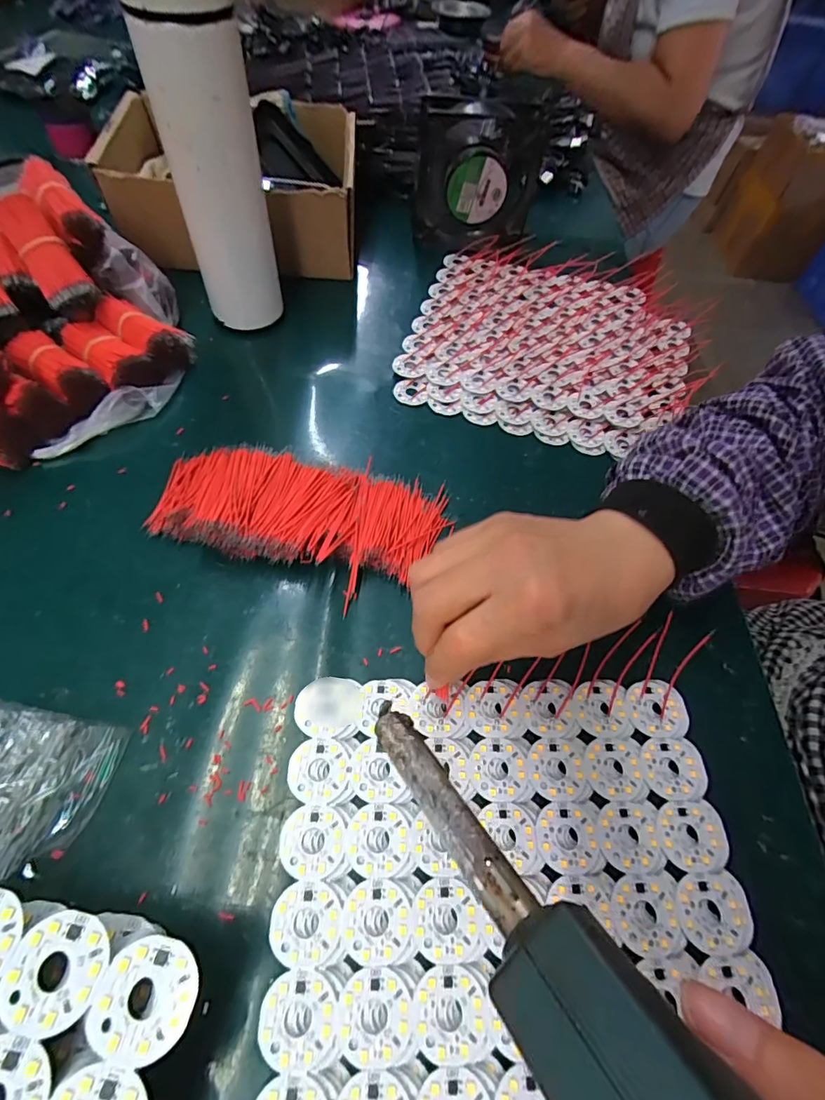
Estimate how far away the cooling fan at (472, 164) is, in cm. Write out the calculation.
Edge pixels: (448, 96), (448, 251)
Real size ≈ 16.0 cm
Apparent size = 251 - 96 = 155 px
Focal length ≈ 470 px
Distance = focal length · real size / apparent size = 470 · 16.0 / 155 = 48.5 cm
